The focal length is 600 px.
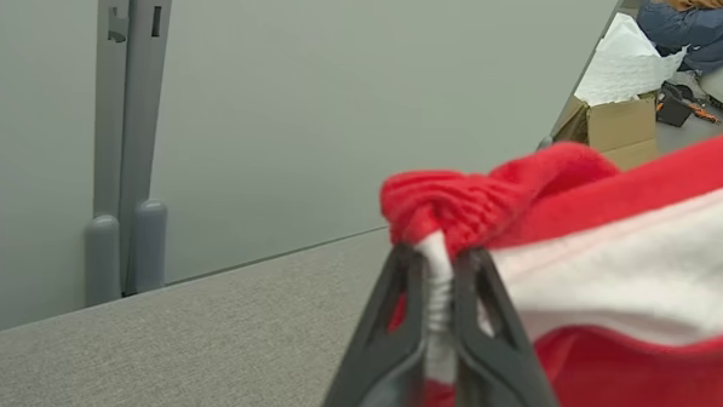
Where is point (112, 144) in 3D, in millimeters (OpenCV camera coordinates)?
(-250, -59, 619)

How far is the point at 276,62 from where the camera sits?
0.673 meters

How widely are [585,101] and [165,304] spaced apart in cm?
110.8

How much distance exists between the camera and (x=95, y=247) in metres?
0.674

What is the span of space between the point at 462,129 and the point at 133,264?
55.6cm

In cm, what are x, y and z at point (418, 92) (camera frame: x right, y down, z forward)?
(8.4, -16.2, 86.6)

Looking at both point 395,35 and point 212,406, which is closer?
point 212,406

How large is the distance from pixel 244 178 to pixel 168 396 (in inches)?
16.80

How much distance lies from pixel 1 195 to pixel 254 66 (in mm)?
274

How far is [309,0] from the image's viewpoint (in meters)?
0.645

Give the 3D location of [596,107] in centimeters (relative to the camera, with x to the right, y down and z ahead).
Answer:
(53.2, -21.9, 130.3)

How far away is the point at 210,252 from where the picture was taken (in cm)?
82.5

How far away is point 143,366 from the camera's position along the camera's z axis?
38.6cm

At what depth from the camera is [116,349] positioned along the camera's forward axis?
0.392 metres

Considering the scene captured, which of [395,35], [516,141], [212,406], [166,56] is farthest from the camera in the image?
[516,141]

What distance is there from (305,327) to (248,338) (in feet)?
0.146

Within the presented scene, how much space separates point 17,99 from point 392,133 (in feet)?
1.632

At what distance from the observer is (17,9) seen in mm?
487

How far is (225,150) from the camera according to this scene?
28.48 inches

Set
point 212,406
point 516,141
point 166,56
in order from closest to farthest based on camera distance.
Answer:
point 212,406
point 166,56
point 516,141

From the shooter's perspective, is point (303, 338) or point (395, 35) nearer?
point (303, 338)

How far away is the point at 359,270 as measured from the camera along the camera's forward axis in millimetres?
518
